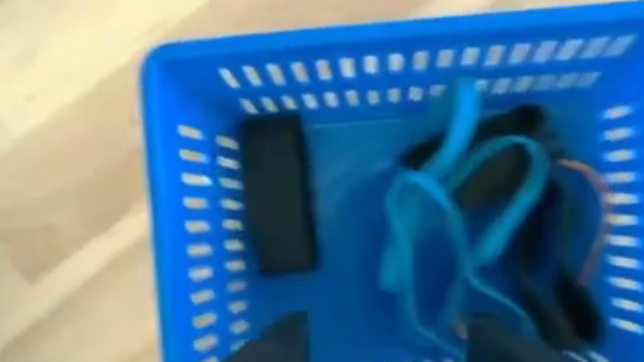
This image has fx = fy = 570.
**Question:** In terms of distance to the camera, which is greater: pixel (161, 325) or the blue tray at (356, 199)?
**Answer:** the blue tray at (356, 199)

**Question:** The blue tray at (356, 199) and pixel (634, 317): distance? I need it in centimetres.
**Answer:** about 10 cm

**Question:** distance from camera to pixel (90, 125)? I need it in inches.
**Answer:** about 9 in

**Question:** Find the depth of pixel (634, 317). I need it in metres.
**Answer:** about 0.18 m

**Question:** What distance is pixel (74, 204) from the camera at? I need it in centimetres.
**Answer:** about 22 cm

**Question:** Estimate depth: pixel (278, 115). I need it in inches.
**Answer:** about 8 in

